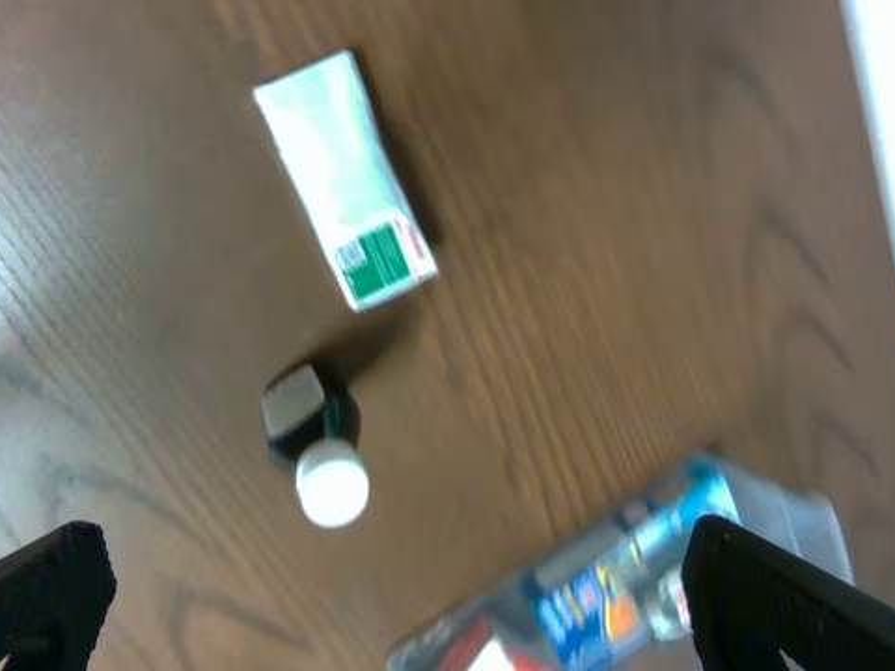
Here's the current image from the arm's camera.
Q: please estimate depth for the white-and-green Panadol box at (314, 101)
A: 29.5 cm
Q: please estimate depth for the white cap at (330, 472)
A: 26.2 cm
Q: In which lateral direction, left or right, does the white-and-green Panadol box at (314, 101) sit relative to the gripper?
A: Left
